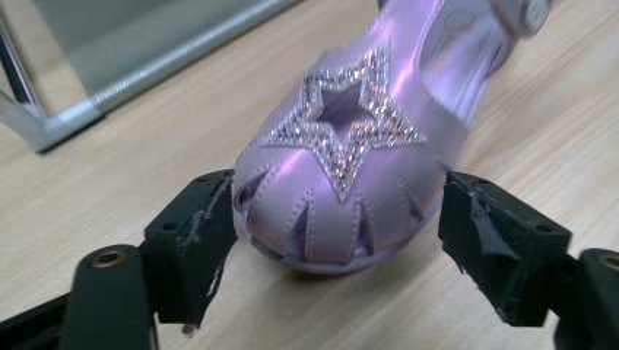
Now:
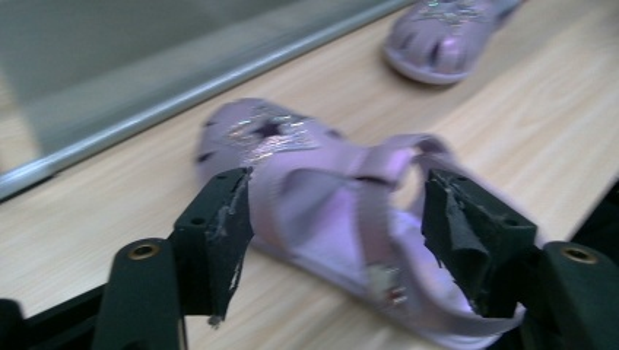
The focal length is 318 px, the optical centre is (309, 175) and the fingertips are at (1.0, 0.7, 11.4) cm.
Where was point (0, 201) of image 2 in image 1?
[56, 146]
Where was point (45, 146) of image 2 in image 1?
[94, 89]
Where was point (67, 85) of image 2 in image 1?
[111, 30]
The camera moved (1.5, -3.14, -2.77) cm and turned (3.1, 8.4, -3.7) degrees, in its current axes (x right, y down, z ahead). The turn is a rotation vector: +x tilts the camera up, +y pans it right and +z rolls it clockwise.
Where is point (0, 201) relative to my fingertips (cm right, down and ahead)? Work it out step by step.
Same point in image 1: (56, 146)
Lens distortion: small
Without the rotation = (56, 146) rotated by (-3.1, -8.4, 3.7) degrees = (-27, 140)
Disparity in y = 140 - 201 = -61 px
Pixels from centre = 140 - 175 = -35 px
Depth = (focal length * move down - pixels from centre * move ahead) / disparity = (318 * (-3.14) - (-35) * (-2.77)) / (-61) = (-998.52 - 96.95) / (-61) = -1095.47 / (-61) = 18.0 cm
Right of the camera ~ -17.7 cm
Down from the camera ~ 1.5 cm
From the fingertips = (right, down, depth) - fingertips = (-17.7, 1.5, 18.0) - (1.0, 0.7, 11.4) = (-18.7, 0.8, 6.6) cm
Would closing now pinch that exact spot? no
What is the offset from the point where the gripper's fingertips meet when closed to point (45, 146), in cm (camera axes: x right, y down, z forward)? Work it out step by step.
Same point in image 1: (94, 89)
Lens distortion: small
Without the rotation = (94, 89) rotated by (-3.1, -8.4, 3.7) degrees = (29, 81)
Disparity in y = 81 - 146 = -65 px
Pixels from centre = 81 - 175 = -94 px
Depth = (focal length * move down - pixels from centre * move ahead) / disparity = (318 * (-3.14) - (-94) * (-2.77)) / (-65) = (-998.52 - 260.38) / (-65) = -1258.9 / (-65) = 19.4 cm
Right of the camera ~ -16.3 cm
Down from the camera ~ -1.8 cm
From the fingertips = (right, down, depth) - fingertips = (-16.3, -1.8, 19.4) - (1.0, 0.7, 11.4) = (-17.3, -2.5, 8.0) cm
Would closing now pinch that exact spot? no
